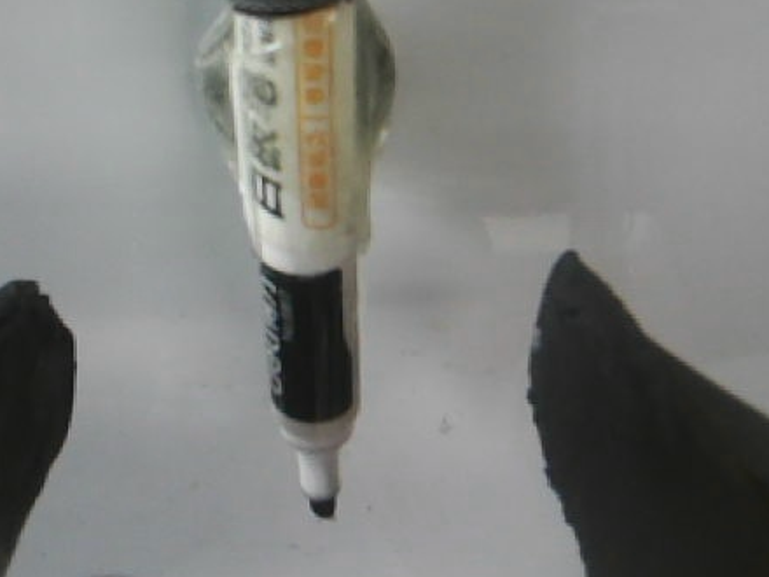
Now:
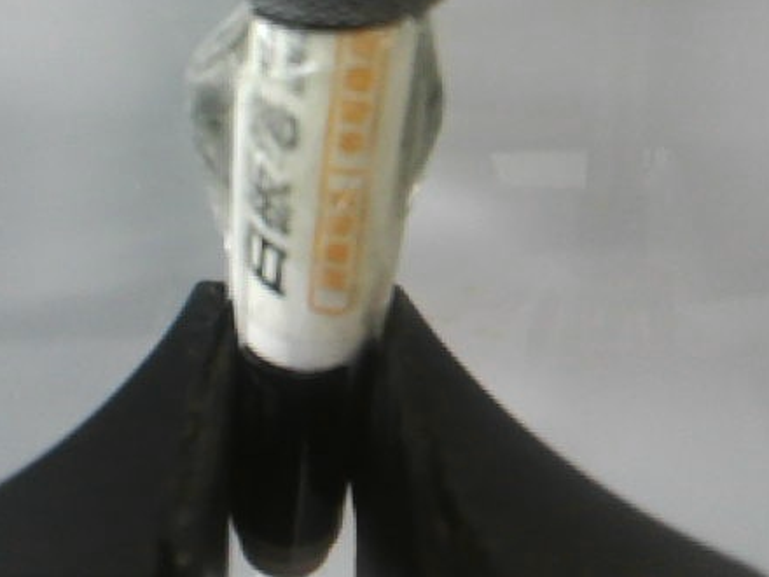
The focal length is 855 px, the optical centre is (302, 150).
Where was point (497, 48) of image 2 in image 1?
[438, 109]
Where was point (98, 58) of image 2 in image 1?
[118, 116]
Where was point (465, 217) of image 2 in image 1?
[419, 250]
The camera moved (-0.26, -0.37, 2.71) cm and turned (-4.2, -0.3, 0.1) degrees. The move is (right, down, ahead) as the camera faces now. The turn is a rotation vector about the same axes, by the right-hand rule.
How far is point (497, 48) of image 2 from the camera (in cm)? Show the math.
In image 1: (438, 109)
Lens distortion: small
Without the rotation = (438, 109) rotated by (4.2, 0.3, -0.1) degrees = (443, 46)
Parallax in x = 443 − 497 = -54 px
Pixels from centre = 443 − 302 = 141 px
Depth = (focal length × move right − pixels from centre × move ahead) ÷ parallax = (855 × (-0.26) − 141 × 2.71) ÷ (-54) = (-222.3 − 382.11) ÷ (-54) = -604.41 ÷ (-54) = 11.2 cm
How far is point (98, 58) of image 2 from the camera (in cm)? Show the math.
In image 1: (118, 116)
Lens distortion: small
Without the rotation = (118, 116) rotated by (4.2, 0.3, -0.1) degrees = (122, 53)
Parallax in x = 122 − 98 = 24 px
Pixels from centre = 122 − 302 = -180 px
Depth = (focal length × move right − pixels from centre × move ahead) ÷ parallax = (855 × (-0.26) − (-180) × 2.71) ÷ 24 = (-222.3 − (-487.8)) ÷ 24 = 265.5 ÷ 24 = 11.1 cm
